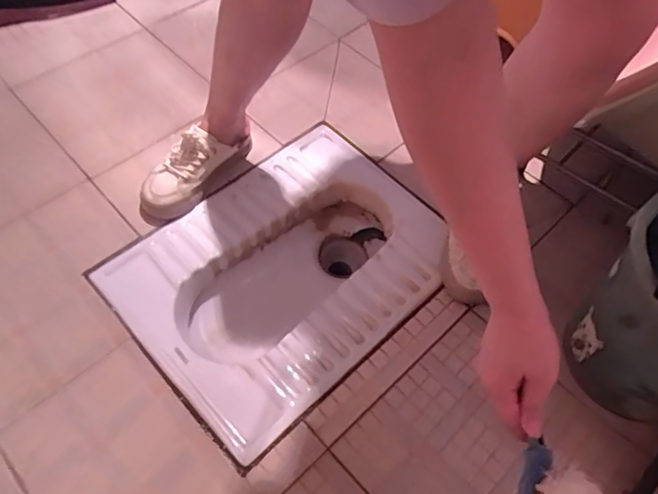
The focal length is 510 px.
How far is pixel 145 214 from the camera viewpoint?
828 mm

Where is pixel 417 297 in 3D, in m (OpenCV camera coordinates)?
(0.138, 0.078, 0.786)

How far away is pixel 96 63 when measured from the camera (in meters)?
1.130

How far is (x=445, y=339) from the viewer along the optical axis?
74.8cm

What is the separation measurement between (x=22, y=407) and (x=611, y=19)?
2.625 ft

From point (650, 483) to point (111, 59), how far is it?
4.068 ft

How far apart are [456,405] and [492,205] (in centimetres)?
40.4

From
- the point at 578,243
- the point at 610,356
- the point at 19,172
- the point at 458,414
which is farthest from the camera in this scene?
the point at 19,172

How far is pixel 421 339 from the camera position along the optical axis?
74.4 centimetres

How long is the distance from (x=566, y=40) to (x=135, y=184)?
701mm

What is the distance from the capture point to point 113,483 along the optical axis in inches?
24.72

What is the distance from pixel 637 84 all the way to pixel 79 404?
800 mm

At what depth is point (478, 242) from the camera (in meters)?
0.387

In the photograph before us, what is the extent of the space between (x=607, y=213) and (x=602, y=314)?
12.71 inches

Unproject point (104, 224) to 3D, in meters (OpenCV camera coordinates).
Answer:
(-0.375, -0.037, 0.845)

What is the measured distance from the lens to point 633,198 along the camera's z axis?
0.829 meters

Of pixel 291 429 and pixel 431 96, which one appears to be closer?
pixel 431 96

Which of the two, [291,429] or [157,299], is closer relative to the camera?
[291,429]

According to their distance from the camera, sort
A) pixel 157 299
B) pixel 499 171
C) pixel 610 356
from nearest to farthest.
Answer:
pixel 499 171 → pixel 610 356 → pixel 157 299

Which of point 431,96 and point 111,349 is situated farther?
point 111,349

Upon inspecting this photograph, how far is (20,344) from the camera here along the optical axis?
72.7 cm

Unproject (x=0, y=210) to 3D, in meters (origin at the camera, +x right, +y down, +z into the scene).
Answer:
(-0.829, -0.093, 1.277)

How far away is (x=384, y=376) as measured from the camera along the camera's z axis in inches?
27.90
